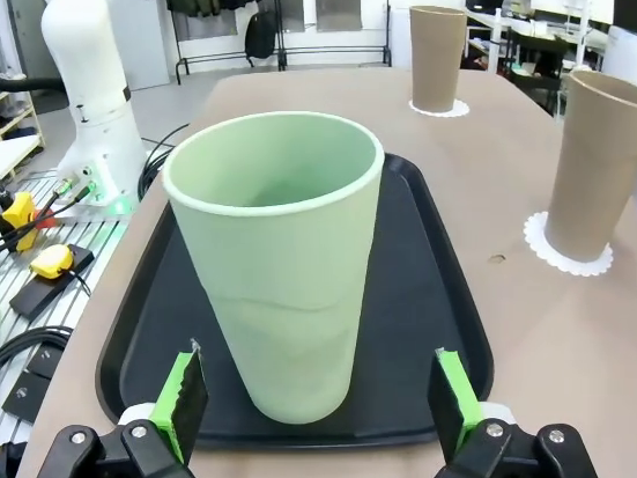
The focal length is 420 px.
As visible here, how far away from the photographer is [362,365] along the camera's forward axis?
26.7 cm

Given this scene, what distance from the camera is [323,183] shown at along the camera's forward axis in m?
0.20

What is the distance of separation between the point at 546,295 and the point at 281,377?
23.0 cm

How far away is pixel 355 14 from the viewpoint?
3.61 m

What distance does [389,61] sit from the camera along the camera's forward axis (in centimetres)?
378.4

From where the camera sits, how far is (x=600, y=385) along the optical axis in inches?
9.18

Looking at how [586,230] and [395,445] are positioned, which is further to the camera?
[586,230]

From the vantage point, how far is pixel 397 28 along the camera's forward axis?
3.58 metres

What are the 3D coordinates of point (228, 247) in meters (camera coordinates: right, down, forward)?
(-0.031, 0.003, 0.140)

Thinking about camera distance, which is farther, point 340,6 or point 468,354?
point 340,6

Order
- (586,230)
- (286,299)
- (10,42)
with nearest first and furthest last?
(286,299)
(586,230)
(10,42)

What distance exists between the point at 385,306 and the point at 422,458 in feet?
0.40

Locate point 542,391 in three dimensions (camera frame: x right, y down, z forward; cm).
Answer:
(14.9, 10.1, 23.8)

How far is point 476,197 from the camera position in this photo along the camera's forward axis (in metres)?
0.42

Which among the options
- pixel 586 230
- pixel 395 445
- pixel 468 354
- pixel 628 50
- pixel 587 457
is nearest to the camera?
pixel 587 457

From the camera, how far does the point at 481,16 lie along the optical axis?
8.569ft

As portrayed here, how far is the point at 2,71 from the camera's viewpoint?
8.743 feet

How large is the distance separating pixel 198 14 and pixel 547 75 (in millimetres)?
2970

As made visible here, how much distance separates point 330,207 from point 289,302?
4.4 cm

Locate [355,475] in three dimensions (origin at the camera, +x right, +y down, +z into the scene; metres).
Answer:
(0.021, 0.131, 0.208)

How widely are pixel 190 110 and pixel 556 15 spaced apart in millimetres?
2902

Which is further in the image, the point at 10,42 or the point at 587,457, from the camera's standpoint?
the point at 10,42

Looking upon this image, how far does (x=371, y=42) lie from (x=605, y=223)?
3.99 m
